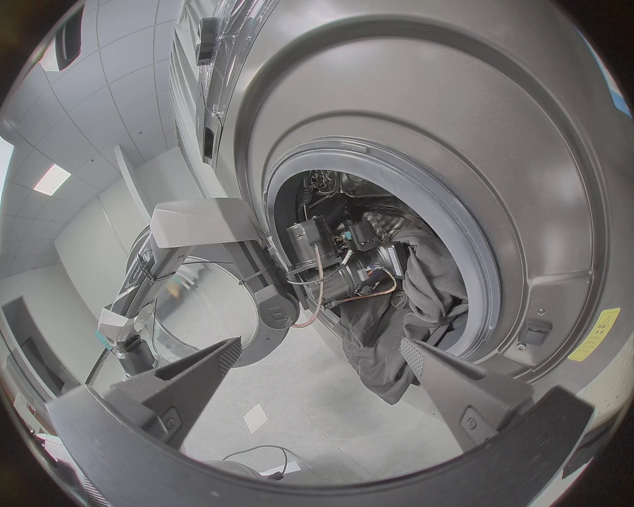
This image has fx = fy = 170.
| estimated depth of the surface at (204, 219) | 189 millimeters |
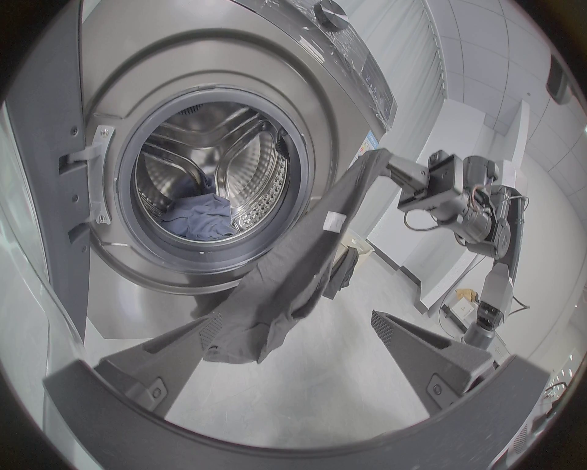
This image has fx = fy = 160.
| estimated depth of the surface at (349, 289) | 1093 millimeters |
